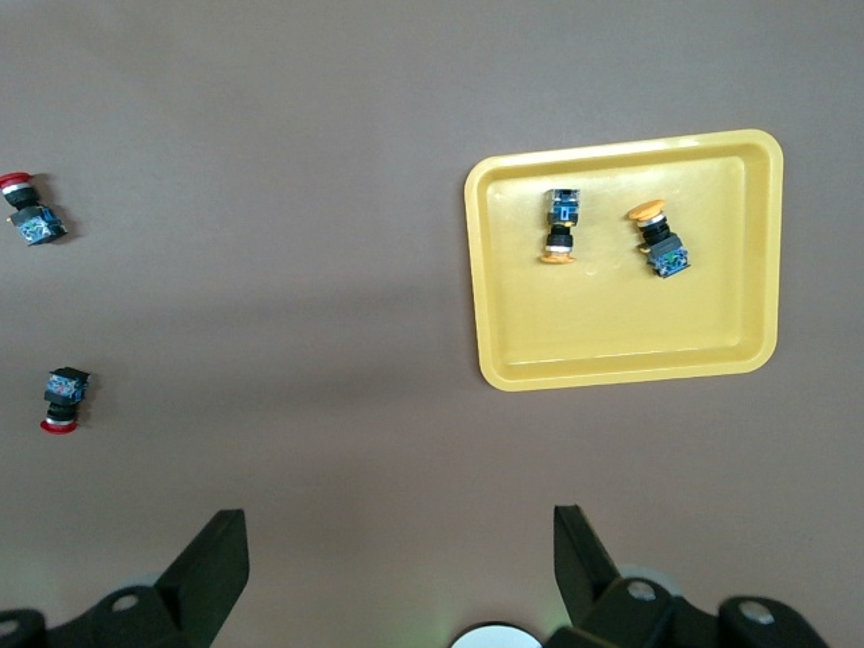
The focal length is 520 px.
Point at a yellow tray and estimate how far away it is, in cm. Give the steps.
Position in the image: (702, 324)
Opposite edges: (471, 273), (779, 248)
Size in the image = √((779 - 471)² + (273 - 248)²) = 309 px
Physical size ≈ 33.4 cm
Depth = focal length × physical size / size in the image = 520 × 33.4 / 309 = 56.2 cm
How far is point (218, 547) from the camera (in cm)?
13.0
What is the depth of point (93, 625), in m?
0.10
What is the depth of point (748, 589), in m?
0.67
